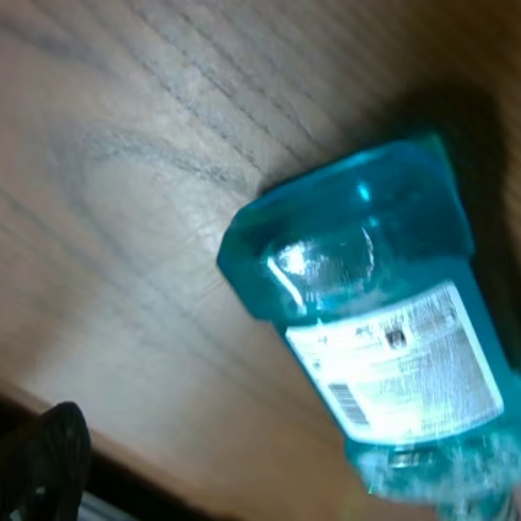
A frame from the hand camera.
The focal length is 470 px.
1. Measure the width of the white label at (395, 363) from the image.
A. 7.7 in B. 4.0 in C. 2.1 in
C
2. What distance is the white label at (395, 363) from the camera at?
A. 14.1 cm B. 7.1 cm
A
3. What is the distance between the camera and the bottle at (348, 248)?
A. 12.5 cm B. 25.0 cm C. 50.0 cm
A
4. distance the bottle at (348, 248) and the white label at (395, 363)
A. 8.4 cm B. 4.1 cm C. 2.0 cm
B
